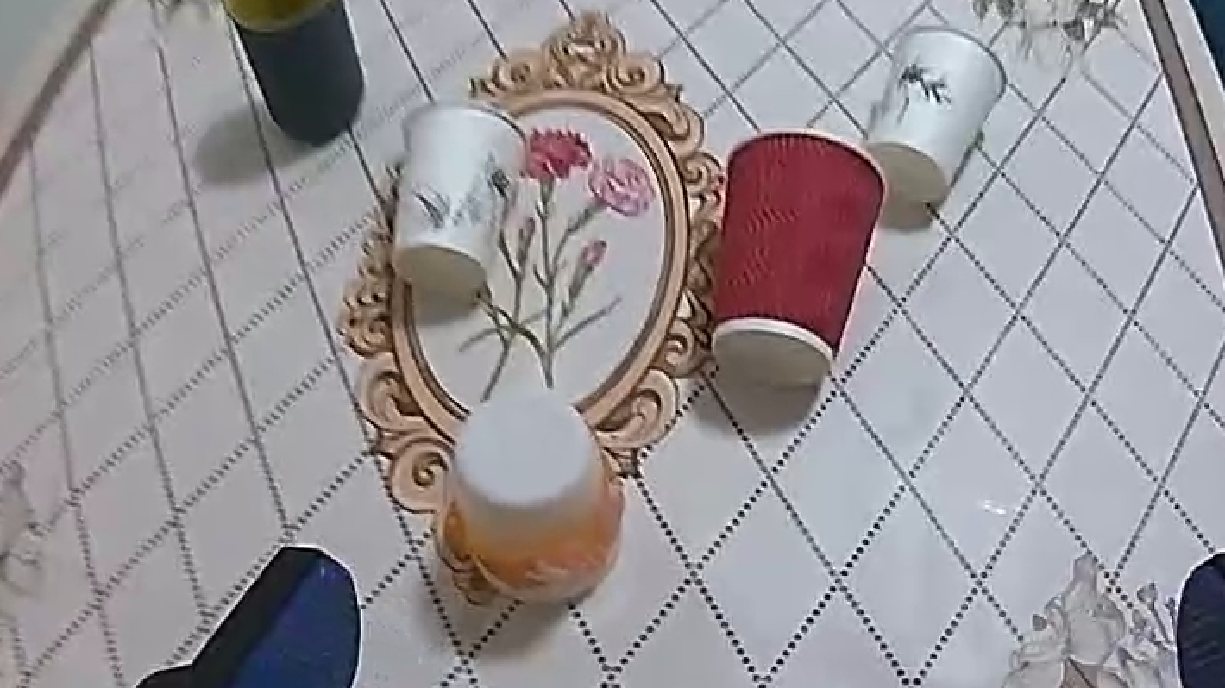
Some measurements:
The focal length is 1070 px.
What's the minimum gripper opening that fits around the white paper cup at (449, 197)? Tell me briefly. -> Close to 0.061 metres.
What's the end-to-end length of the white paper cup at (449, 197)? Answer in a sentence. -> It's about 0.114 metres long.
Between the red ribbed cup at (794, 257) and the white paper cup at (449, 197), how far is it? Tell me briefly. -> About 0.187 metres apart.
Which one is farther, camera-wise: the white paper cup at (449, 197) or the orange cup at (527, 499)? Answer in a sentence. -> The white paper cup is farther.
